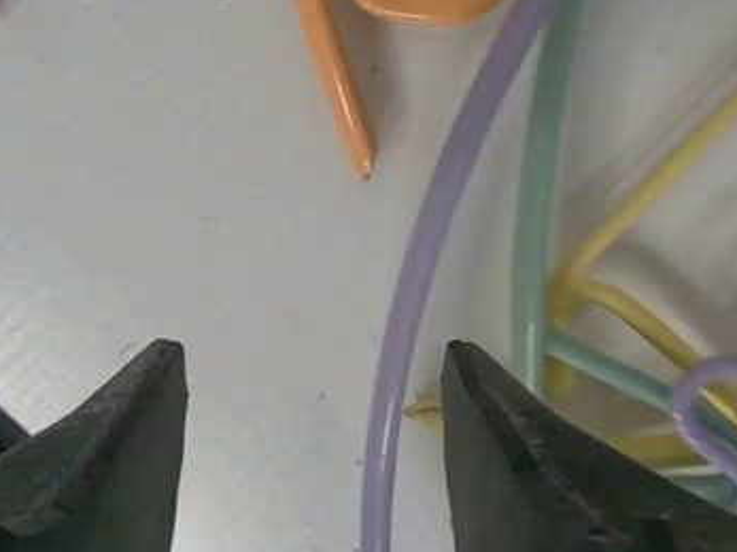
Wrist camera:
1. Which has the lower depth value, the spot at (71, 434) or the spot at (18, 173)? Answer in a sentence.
It's the spot at (71, 434).
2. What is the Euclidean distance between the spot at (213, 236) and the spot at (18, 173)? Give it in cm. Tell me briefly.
About 5.0 cm.
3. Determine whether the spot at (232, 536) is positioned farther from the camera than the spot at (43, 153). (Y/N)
Y
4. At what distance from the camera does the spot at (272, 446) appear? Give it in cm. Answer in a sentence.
The spot at (272, 446) sits about 23.8 cm away.
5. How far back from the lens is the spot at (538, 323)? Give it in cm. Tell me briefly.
21.0 cm.
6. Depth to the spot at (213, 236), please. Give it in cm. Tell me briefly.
Close to 21.8 cm.
